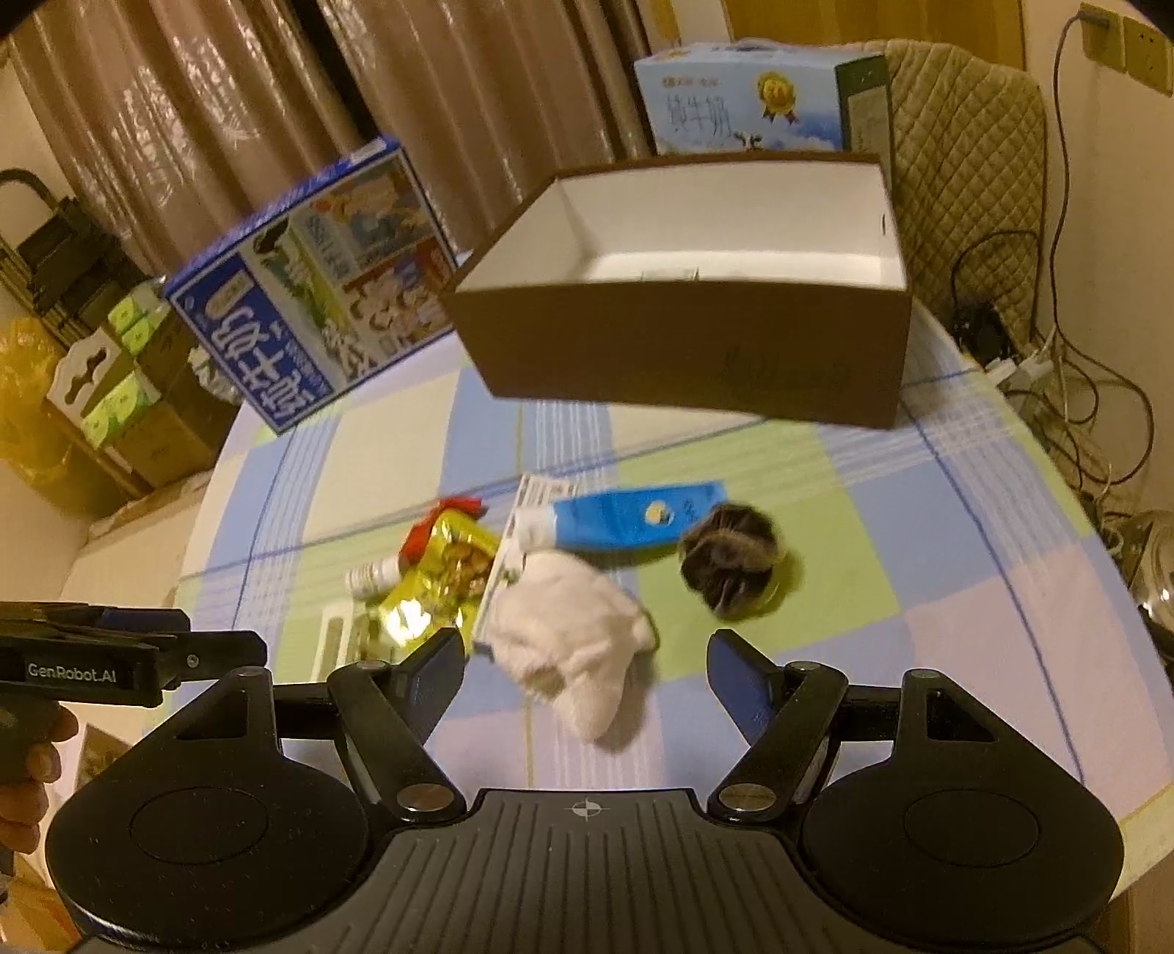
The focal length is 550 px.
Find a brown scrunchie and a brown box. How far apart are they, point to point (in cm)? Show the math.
Brown scrunchie: pixel (731, 555), depth ≈ 27.8 cm
Brown box: pixel (772, 266), depth ≈ 49.8 cm
Gap across the image ≈ 29.2 cm
Depth gap = 49.8 - 27.8 = 22.0 cm
Total distance = √(gap across the image² + depth gap²) = √(29.2² + 22.0²) = 36.6 cm
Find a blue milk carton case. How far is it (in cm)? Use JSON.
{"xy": [328, 282], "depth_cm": 47.9}
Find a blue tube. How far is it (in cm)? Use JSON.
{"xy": [637, 518], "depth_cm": 34.4}
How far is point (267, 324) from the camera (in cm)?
47.5
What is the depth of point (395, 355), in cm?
57.4
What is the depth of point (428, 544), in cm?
37.4
